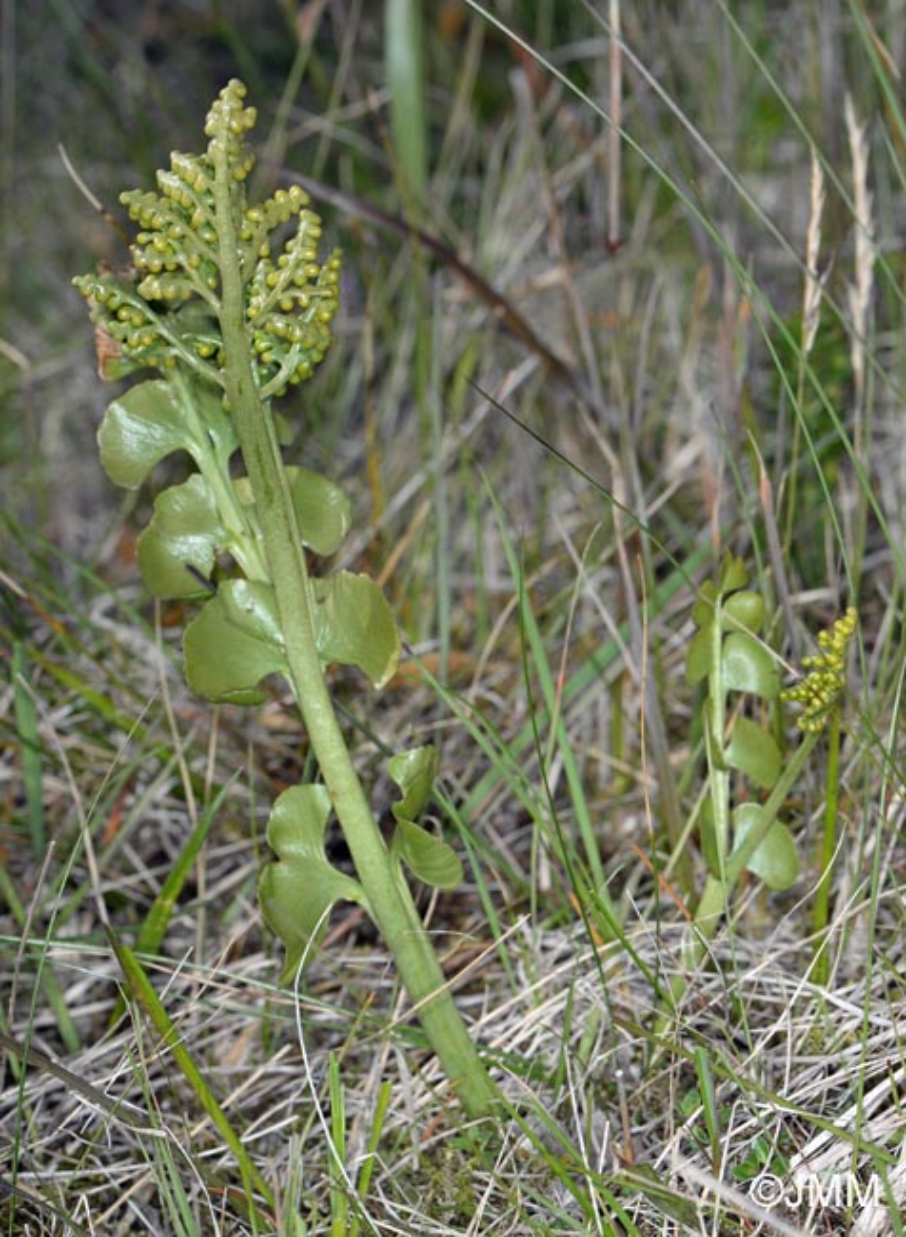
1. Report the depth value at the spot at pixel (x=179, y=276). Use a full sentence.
From the viewpoint of this photo, the spot at pixel (x=179, y=276) is 23.9 cm away.
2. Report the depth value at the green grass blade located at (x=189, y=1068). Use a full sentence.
From the viewpoint of this photo, the green grass blade located at (x=189, y=1068) is 25.4 cm away.
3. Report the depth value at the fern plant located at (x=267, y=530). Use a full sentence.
From the viewpoint of this photo, the fern plant located at (x=267, y=530) is 24.3 cm away.
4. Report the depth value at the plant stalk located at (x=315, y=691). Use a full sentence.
From the viewpoint of this photo, the plant stalk located at (x=315, y=691) is 24.9 cm away.
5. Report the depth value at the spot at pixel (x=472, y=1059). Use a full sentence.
From the viewpoint of this photo, the spot at pixel (x=472, y=1059) is 26.0 cm away.
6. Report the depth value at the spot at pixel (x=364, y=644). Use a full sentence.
From the viewpoint of this photo, the spot at pixel (x=364, y=644) is 25.2 cm away.
